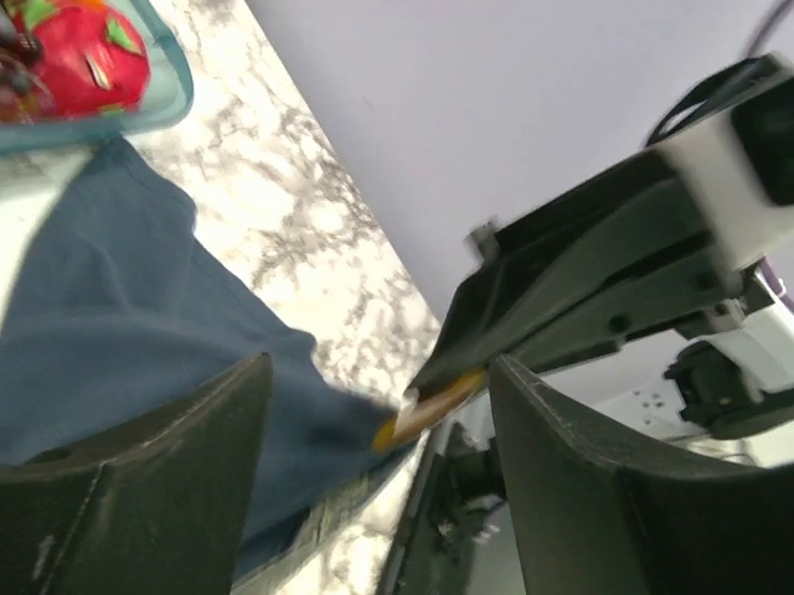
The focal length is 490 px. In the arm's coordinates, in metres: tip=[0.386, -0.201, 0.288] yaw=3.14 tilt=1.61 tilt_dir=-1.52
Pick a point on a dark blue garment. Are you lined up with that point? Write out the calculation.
Dark blue garment: at (125, 316)
Going straight down, the gripper lands at: (3, 537)
Gap right in the picture ≈ 0.001 m
Gap up in the picture ≈ 0.157 m
Picture right, in the arm's axes = (cos(yaw), sin(yaw)) = (cos(3.14), sin(3.14)) = (-1.000, 0.002)
Picture up, in the arm's axes = (-sin(yaw), cos(yaw)) = (-0.002, -1.000)
Move = gap right · picture right + gap up · picture up = 0.001 · (-1.000, 0.002) + 0.157 · (-0.002, -1.000) = (-0.001, -0.157) m
Target = tip + move = (0.386, -0.201) + (-0.001, -0.157) = (0.385, -0.358) m
Distance to move = √((-0.001)² + (-0.157)²) = 0.157 m
Lined up (within 0.02 m)? 0.157 ≥ 0.02, so no
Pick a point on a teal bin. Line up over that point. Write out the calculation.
Teal bin: at (166, 102)
Going straight down, the gripper lands at: (3, 537)
Gap right in the picture ≈ -0.069 m (measured in the arm's xy plane; from this camera angle, the point appears right of the landing spot)
Gap up in the picture ≈ 0.304 m
Picture right, in the arm's axes = (cos(yaw), sin(yaw)) = (cos(3.14), sin(3.14)) = (-1.000, 0.002)
Picture up, in the arm's axes = (-sin(yaw), cos(yaw)) = (-0.002, -1.000)
Move = gap right · picture right + gap up · picture up = -0.069 · (-1.000, 0.002) + 0.304 · (-0.002, -1.000) = (0.068, -0.304) m
Target = tip + move = (0.386, -0.201) + (0.068, -0.304) = (0.454, -0.505) m
Distance to move = √(0.068² + (-0.304)²) = 0.312 m
Lined up to begin with (within 0.02 m)? 0.312 ≥ 0.02, so no
